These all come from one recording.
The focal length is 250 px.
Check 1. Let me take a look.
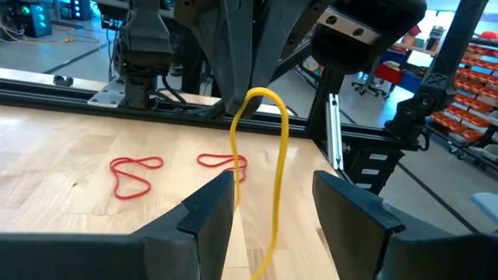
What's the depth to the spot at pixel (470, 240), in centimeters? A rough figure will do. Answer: 4
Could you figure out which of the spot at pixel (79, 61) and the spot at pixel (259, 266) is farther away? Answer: spot at pixel (79, 61)
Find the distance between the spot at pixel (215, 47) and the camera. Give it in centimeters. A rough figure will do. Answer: 11
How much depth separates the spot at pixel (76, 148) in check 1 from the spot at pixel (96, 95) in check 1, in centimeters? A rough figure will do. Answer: 11
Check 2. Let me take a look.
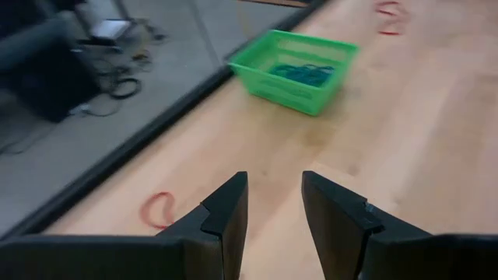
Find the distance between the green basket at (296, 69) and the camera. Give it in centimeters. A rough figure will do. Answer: 41
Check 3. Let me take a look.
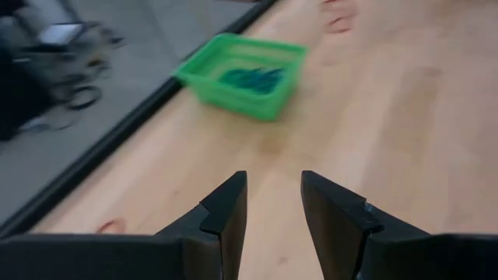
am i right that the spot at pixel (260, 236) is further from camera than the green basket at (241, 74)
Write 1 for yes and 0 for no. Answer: 0
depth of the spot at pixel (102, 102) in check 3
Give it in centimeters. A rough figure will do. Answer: 186
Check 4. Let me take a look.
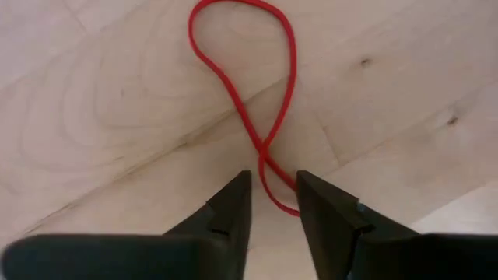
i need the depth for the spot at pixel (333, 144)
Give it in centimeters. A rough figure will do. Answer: 11
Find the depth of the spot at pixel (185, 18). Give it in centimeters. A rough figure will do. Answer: 9
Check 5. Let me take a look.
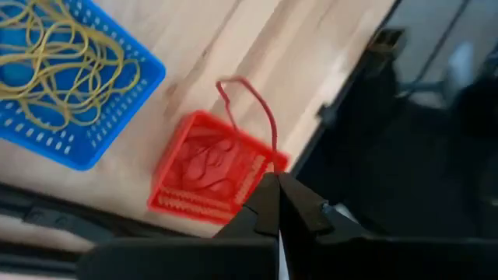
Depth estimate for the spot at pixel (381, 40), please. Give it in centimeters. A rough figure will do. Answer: 43
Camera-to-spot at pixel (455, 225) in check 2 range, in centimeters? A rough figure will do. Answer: 22
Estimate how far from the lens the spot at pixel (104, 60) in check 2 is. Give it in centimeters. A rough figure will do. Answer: 250
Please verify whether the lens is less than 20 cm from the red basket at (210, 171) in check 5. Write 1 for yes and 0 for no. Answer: 0
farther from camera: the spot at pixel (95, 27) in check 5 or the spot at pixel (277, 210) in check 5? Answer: spot at pixel (95, 27) in check 5
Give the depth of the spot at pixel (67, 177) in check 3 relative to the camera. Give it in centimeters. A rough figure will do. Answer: 31
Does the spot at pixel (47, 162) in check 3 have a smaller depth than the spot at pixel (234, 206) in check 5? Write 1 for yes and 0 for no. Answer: 0
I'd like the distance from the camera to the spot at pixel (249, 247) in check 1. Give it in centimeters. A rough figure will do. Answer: 27
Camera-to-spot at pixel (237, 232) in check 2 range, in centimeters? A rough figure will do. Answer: 8
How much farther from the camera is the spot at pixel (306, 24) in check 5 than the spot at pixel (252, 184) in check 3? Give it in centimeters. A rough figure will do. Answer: 8
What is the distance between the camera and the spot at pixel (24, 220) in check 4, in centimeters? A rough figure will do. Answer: 11
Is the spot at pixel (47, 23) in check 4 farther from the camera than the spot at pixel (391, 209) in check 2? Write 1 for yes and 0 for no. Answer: 0
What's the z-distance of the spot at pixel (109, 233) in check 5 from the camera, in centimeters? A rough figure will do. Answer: 25
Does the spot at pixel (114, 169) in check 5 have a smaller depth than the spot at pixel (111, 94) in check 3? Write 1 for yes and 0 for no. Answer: 1
